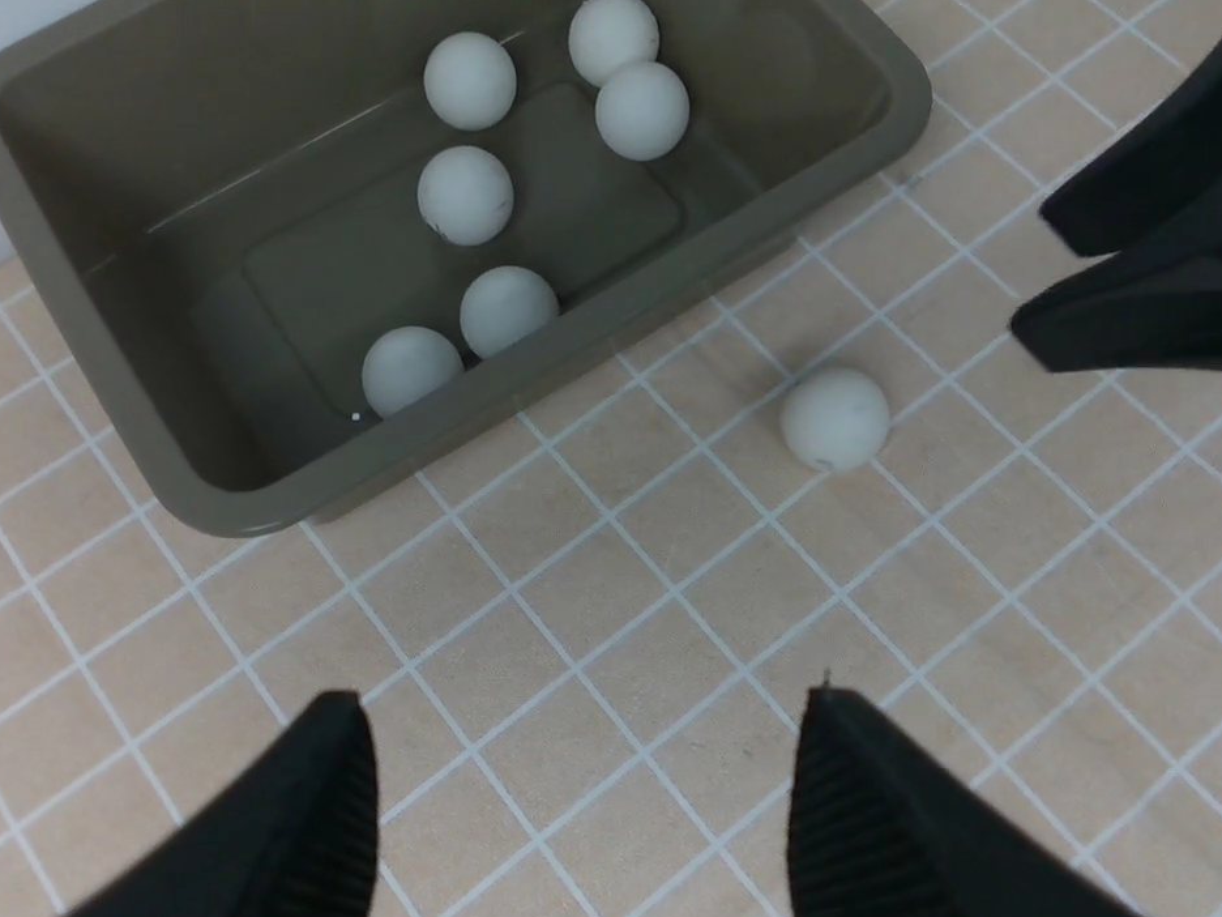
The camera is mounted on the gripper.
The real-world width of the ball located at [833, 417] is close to 4.0cm.
